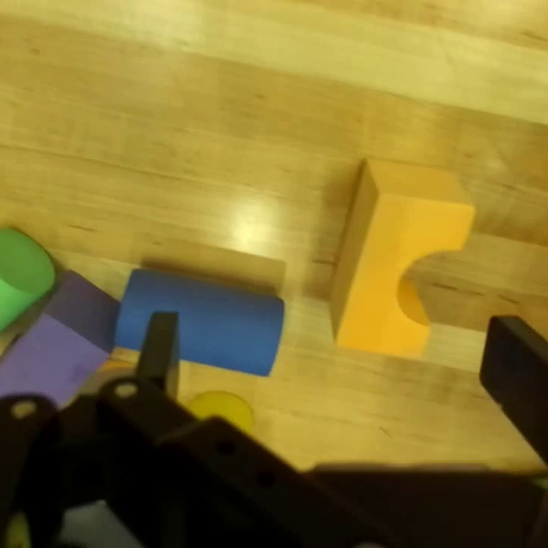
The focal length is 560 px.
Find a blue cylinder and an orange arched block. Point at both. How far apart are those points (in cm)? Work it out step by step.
Blue cylinder: pixel (199, 324), depth ≈ 24.9 cm
Orange arched block: pixel (379, 267), depth ≈ 22.2 cm
Offset in the image plane ≈ 7.8 cm
Depth offset = 24.9 − 22.2 = 2.7 cm
Total distance = √(offset in the image plane² + depth offset²) = √(7.8² + 2.7²) = 8.3 cm
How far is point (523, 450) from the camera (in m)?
0.33
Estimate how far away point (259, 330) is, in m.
0.25
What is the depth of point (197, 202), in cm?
26.0
